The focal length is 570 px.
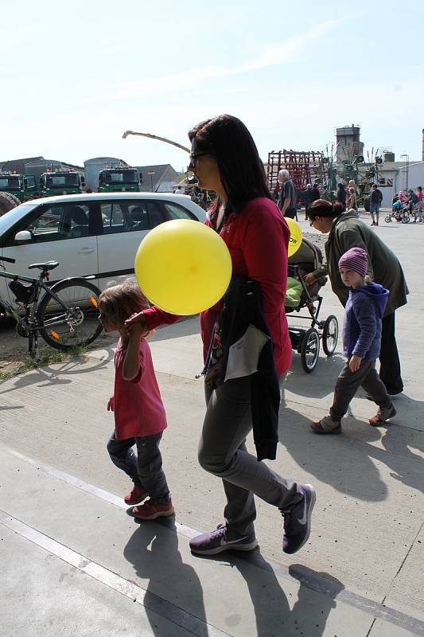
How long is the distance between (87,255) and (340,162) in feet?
124

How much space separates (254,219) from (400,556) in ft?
5.75

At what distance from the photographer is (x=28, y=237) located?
7199 millimetres

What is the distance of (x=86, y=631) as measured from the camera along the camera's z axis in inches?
91.3

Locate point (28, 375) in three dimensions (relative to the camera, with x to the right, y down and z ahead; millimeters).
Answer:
(-1822, 564, 5652)

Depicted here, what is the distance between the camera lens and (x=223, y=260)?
2.15 m

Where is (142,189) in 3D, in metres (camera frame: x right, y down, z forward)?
(-4.94, -9.23, 40.69)

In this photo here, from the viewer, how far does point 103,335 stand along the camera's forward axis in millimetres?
7070

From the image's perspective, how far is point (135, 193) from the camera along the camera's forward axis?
27.1ft

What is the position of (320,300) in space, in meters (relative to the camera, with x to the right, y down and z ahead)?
(1.16, -0.19, 6.12)

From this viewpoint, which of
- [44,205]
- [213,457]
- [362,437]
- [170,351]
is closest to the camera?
[213,457]

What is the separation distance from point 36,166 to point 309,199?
72.0ft

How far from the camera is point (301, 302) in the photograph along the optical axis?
5699 millimetres

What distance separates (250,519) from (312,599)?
45cm

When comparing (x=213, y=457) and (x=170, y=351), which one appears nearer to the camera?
(x=213, y=457)

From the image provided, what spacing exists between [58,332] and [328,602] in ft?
17.4

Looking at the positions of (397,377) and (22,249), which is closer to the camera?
(397,377)

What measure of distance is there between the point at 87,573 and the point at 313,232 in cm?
1869

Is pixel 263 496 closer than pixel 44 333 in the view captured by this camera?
Yes

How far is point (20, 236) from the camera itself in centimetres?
715

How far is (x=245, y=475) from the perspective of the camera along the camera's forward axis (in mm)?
2508

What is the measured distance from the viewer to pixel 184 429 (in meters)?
4.24

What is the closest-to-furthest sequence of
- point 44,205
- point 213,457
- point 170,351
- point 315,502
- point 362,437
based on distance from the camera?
point 213,457 < point 315,502 < point 362,437 < point 170,351 < point 44,205
